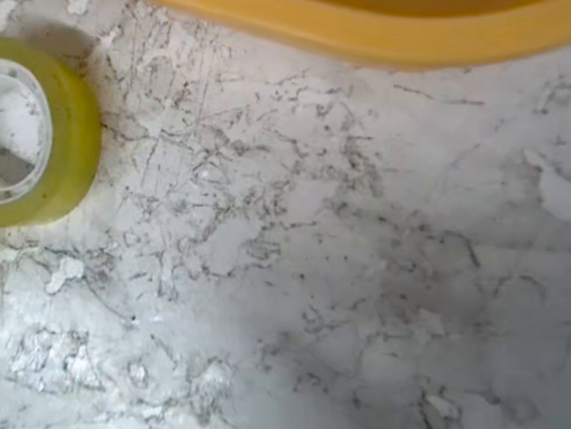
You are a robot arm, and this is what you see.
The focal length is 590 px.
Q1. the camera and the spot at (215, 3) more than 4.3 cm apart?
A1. yes

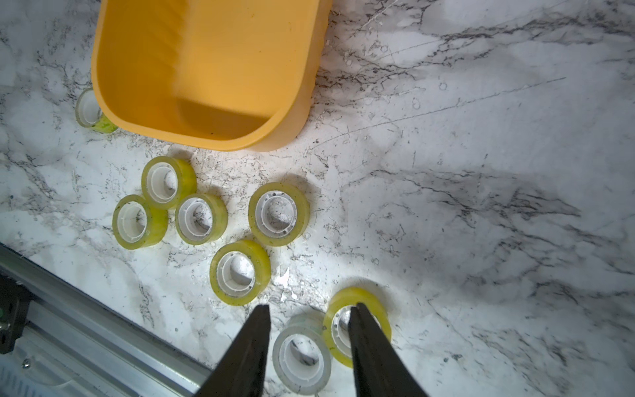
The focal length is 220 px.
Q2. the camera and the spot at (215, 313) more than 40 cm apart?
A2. no

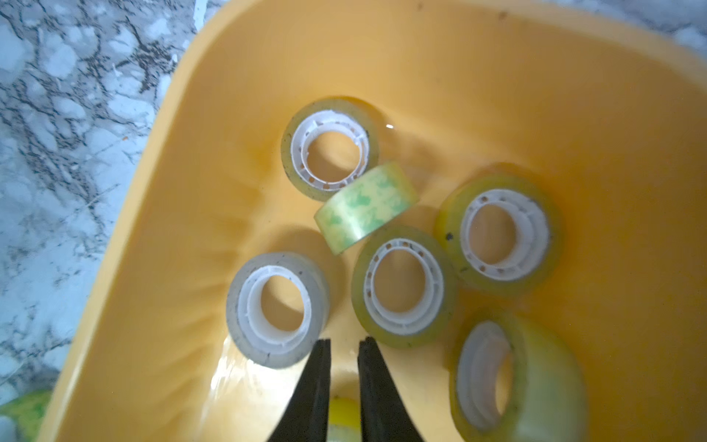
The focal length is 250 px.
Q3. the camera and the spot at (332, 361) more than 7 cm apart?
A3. yes

